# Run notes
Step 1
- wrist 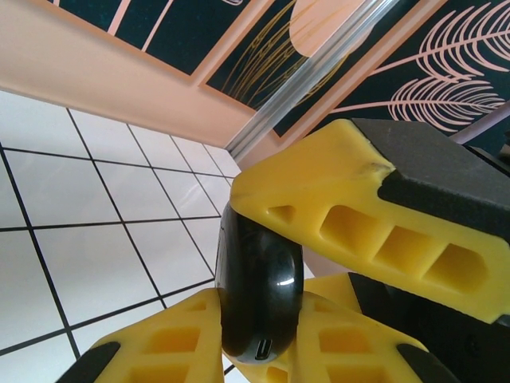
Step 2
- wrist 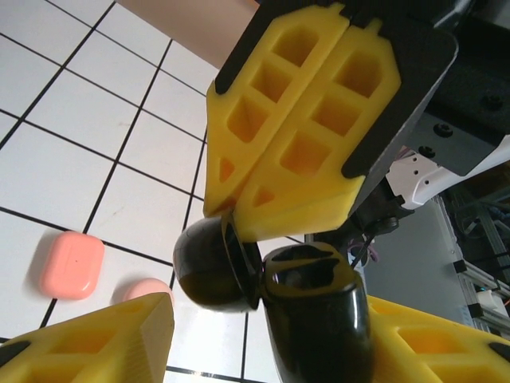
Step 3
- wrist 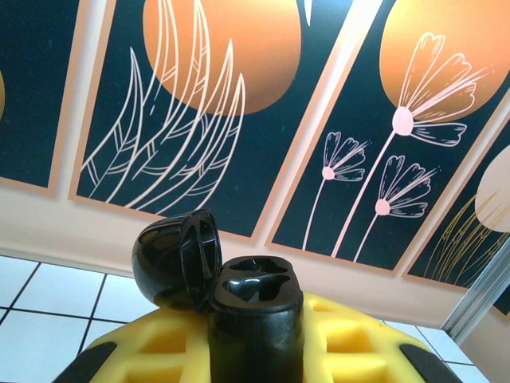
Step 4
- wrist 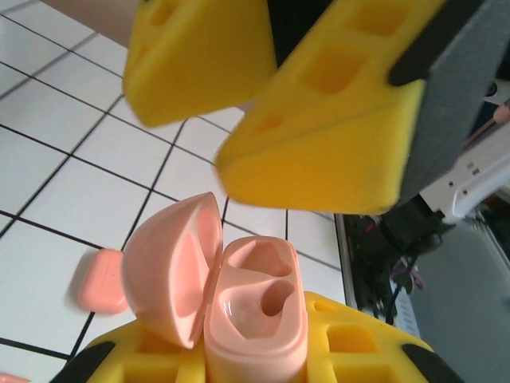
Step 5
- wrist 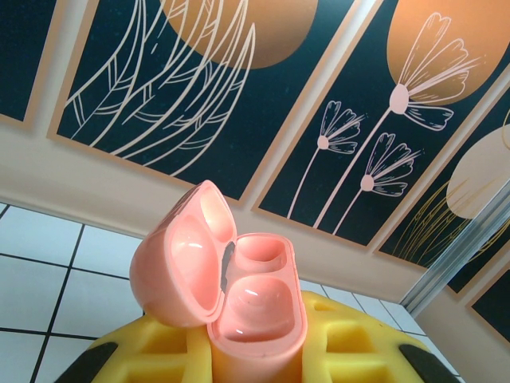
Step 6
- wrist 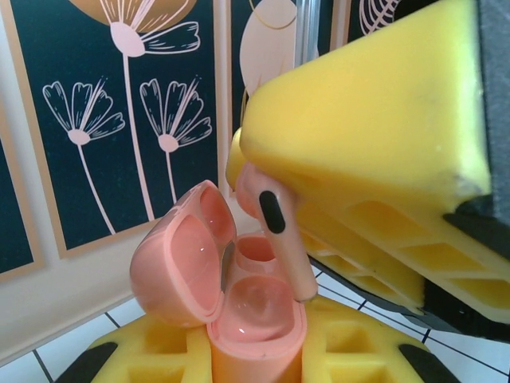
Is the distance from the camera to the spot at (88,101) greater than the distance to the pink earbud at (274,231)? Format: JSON {"value": true}
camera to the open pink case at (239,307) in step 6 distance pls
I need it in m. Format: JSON {"value_m": 0.073}
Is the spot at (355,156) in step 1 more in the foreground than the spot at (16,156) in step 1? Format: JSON {"value": true}
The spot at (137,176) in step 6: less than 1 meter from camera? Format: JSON {"value": true}
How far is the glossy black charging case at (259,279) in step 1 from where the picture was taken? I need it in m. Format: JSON {"value_m": 0.073}
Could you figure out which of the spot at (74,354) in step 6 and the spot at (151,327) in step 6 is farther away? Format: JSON {"value": "spot at (74,354) in step 6"}
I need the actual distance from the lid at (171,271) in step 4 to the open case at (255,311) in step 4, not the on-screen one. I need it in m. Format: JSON {"value_m": 0.023}
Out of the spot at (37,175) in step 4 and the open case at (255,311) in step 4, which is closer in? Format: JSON {"value": "open case at (255,311) in step 4"}
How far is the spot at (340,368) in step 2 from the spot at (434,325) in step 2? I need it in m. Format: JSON {"value_m": 0.027}
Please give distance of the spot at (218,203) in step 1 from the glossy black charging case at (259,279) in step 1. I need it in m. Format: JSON {"value_m": 0.501}
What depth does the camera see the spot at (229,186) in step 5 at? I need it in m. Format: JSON {"value_m": 0.570}
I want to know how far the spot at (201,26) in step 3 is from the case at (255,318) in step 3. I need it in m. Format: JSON {"value_m": 0.466}
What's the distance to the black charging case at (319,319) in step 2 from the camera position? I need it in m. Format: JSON {"value_m": 0.056}
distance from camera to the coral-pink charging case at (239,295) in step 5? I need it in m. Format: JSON {"value_m": 0.077}
